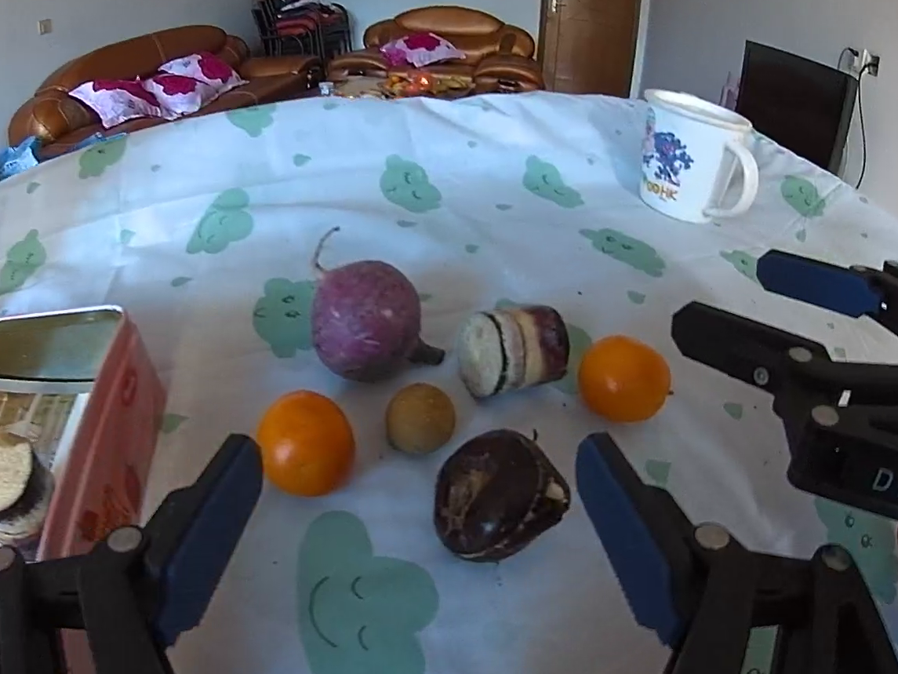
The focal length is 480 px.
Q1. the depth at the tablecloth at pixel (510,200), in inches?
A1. 14.4 in or so.

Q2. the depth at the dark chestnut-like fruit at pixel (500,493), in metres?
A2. It's 0.130 m away.

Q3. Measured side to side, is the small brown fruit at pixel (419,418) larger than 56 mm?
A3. no

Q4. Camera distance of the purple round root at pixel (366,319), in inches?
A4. About 7.1 in.

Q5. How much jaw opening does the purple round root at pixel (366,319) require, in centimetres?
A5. Something like 4.6 cm.

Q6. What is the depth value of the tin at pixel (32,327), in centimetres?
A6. 17.0 cm from the camera.

